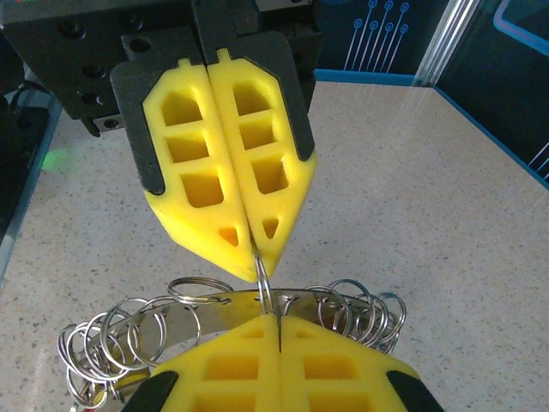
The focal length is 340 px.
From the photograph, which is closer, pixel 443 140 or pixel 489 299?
pixel 489 299

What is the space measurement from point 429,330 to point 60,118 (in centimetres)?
50.6

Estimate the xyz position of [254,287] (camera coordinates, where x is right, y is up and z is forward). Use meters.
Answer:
(-0.020, -0.073, 0.312)

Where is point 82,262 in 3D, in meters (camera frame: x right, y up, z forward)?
(-0.174, -0.048, 0.301)

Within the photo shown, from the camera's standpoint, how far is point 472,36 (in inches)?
27.34

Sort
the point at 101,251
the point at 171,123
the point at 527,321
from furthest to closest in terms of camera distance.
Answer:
the point at 527,321 > the point at 101,251 > the point at 171,123

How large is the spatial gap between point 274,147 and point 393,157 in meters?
0.46

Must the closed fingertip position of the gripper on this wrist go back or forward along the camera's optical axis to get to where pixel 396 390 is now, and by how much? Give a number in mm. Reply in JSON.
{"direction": "back", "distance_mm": 37}

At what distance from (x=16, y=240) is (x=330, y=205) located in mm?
324

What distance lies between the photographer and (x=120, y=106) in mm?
91

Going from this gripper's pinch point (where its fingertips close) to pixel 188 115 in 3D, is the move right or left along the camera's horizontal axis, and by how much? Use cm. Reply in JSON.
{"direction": "left", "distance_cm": 2.8}

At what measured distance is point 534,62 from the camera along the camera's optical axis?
577mm

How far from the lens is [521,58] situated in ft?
1.97

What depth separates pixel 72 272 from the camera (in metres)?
0.29

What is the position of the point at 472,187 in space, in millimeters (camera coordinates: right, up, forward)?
(289, 32, 491)

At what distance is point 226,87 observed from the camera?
0.10 metres

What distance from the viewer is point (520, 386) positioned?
0.29 metres

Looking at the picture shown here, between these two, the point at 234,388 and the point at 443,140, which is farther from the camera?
the point at 443,140

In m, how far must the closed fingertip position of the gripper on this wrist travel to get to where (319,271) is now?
0.25

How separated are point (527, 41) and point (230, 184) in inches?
28.81

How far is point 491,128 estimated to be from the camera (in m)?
0.66

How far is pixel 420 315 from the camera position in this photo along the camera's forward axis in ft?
1.05

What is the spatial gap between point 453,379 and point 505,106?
56.5 centimetres

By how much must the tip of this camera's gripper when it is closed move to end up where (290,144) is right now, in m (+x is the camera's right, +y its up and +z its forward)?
(0.003, 0.053, 0.005)

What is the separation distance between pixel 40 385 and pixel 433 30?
2.892 ft

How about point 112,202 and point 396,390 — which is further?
point 112,202

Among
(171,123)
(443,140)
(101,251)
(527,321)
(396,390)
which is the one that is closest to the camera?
(396,390)
